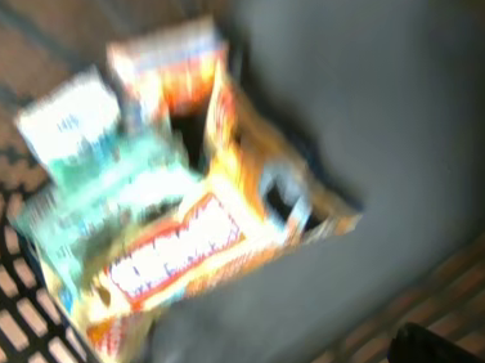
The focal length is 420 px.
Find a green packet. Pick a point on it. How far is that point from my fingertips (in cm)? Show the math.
Where the fingertips would meet: pixel (180, 348), depth: about 9.5 cm
Green packet: pixel (73, 220), depth: about 28.7 cm
Ahead = object depth - fingertip depth = 28.7 - 9.5 = 19.2 cm
Right of the fingertips: about -7.5 cm
Down from the fingertips: about -1.9 cm
Straight-line distance = sqrt(ahead^2 + right^2 + down^2) = sqrt(19.2^2 + (-7.5)^2 + (-1.9)^2) = 20.7 cm
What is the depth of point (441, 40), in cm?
30.7
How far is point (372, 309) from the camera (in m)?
0.303
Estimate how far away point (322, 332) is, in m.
0.310
